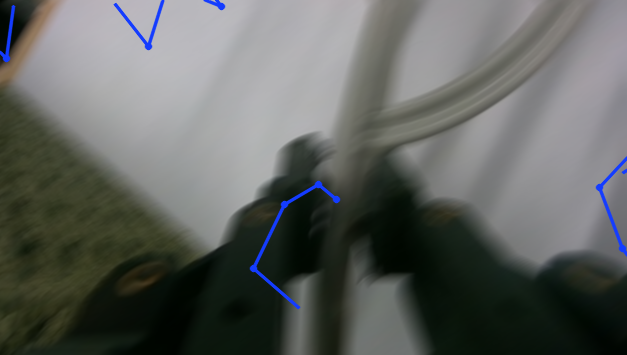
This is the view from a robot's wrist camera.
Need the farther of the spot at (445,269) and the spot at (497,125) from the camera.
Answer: The spot at (497,125)
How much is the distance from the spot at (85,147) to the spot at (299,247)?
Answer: Approximately 0.223 m
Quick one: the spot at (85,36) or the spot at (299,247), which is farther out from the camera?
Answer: The spot at (85,36)
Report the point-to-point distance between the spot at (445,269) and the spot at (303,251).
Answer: Approximately 0.038 m
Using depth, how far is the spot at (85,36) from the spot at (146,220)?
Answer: Approximately 0.208 m
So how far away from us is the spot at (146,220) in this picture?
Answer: Approximately 0.171 m
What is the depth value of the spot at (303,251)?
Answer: Approximately 0.087 m
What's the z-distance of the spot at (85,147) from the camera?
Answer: Approximately 0.233 m
